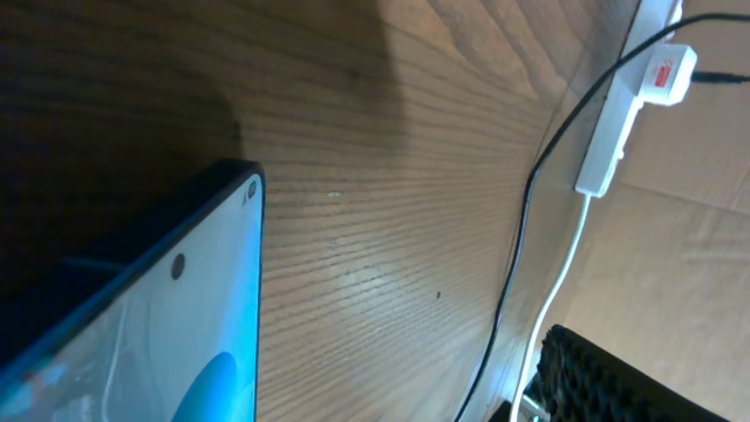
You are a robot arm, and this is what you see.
Side of the phone with respect to the end effector: left or right?
=> Left.
Quick one: in the hand's frame, is the phone up or down from the tool line, and how far? (Unit: millimeters)
=> 36 mm up.
